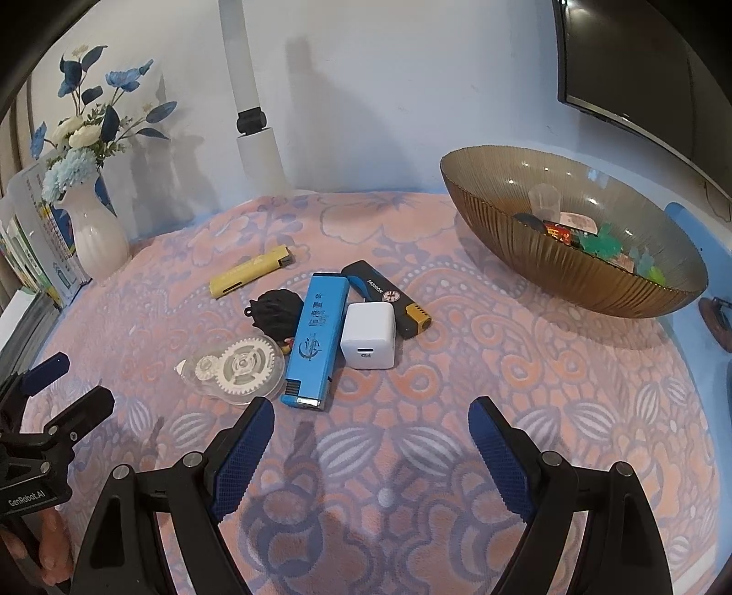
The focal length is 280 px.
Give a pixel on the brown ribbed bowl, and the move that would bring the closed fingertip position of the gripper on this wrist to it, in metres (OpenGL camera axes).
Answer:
(594, 284), offset (0.122, 0.058, 0.013)

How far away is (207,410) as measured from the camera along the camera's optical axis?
0.147 meters

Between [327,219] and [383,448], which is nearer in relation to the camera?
[383,448]

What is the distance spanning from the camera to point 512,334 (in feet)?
0.538

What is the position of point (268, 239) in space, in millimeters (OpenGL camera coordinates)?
(-97, 80, -251)

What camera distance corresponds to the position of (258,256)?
0.236m

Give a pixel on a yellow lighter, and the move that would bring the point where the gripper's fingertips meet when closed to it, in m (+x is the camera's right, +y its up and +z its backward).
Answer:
(249,270), offset (-0.105, 0.082, -0.098)

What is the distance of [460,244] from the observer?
0.235 metres

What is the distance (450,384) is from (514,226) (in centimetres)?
9.4

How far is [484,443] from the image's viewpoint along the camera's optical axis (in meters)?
0.092

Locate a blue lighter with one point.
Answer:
(315, 338)

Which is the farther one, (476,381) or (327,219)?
(327,219)

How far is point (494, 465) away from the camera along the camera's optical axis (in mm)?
81

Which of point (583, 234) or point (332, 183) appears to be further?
point (332, 183)

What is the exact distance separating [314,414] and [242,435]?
65 millimetres

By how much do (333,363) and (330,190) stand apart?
1.053 feet

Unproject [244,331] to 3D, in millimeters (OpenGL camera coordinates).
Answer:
(-90, -6, -190)

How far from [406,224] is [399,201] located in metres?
0.049

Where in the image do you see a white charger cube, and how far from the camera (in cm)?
(368,335), 14.4 cm

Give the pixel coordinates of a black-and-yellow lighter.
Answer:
(388, 298)

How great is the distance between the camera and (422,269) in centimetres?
21.7

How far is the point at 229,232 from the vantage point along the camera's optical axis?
274 millimetres
